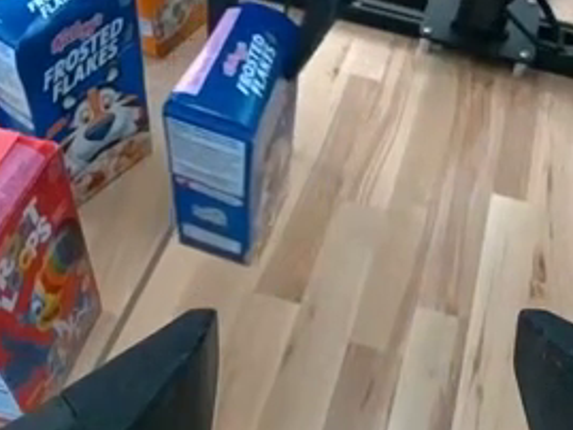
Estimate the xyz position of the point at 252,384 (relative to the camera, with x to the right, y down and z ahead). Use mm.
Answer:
(-24, 123, 502)

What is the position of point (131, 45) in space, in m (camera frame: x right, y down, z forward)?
(-0.082, -0.090, 0.372)

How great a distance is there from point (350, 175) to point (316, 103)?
0.102m

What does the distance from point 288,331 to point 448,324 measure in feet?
0.418

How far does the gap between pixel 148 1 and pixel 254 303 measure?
237mm

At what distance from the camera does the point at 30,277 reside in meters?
0.279

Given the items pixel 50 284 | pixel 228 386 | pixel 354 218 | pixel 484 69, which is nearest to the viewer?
pixel 50 284

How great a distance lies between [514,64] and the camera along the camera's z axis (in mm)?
745

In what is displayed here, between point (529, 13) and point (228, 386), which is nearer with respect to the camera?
point (228, 386)

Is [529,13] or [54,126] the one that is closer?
[54,126]

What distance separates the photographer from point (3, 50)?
0.319 meters

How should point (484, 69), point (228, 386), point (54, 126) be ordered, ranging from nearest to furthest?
point (54, 126) < point (228, 386) < point (484, 69)

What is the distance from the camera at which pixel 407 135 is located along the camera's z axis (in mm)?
679

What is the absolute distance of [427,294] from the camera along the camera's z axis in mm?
560

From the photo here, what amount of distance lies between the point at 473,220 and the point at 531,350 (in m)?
0.532

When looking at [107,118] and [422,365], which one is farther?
[422,365]

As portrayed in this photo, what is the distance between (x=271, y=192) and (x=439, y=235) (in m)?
0.260

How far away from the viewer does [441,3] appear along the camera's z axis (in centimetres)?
77.3

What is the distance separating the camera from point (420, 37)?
0.780 m

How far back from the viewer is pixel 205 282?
0.556m

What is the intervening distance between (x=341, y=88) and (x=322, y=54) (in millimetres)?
56

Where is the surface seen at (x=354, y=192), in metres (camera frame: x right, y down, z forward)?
(0.062, -0.020, 0.627)

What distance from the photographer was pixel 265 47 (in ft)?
1.007
